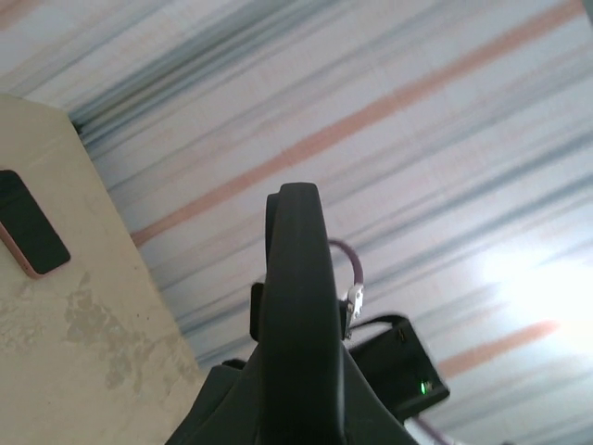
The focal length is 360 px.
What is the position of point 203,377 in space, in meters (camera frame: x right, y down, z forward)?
(-0.175, 0.308, 0.703)

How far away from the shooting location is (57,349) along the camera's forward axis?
44.4 cm

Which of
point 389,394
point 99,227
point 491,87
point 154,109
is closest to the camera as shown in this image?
point 389,394

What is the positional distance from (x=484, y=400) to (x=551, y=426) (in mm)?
139

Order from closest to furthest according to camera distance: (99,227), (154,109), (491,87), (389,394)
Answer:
1. (389,394)
2. (99,227)
3. (491,87)
4. (154,109)

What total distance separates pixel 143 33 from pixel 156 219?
35.2 centimetres

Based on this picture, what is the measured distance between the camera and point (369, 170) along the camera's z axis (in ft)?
2.327

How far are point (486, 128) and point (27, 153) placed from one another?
78.9cm

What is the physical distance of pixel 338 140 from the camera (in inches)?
27.92

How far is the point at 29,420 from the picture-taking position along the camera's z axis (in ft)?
1.236

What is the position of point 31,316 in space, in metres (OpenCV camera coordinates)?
(-0.316, 0.117, 0.432)

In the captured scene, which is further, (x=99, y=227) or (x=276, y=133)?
(x=276, y=133)

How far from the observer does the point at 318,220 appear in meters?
0.086

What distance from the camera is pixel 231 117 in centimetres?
72.4

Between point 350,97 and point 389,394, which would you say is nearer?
point 389,394

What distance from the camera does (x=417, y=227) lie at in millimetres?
711

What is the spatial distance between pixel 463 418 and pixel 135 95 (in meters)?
0.938

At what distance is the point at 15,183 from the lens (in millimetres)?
485

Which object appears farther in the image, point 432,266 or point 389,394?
point 432,266

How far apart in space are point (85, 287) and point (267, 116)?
44.1 cm

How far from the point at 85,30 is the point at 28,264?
1.117ft

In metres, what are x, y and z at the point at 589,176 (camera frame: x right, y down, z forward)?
(0.557, -0.082, 0.670)

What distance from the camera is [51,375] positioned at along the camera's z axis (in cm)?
42.0
